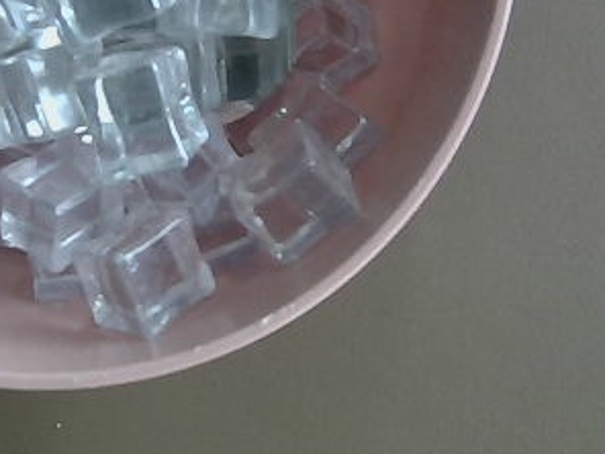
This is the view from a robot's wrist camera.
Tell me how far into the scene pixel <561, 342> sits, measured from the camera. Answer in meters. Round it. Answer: 0.31 m.
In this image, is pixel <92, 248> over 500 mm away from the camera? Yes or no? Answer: No.
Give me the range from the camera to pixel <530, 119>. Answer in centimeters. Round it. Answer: 31 cm.
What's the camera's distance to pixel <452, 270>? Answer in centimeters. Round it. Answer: 31 cm.
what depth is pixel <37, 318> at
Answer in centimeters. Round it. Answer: 23 cm.
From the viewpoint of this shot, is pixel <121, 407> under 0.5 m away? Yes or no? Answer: Yes.
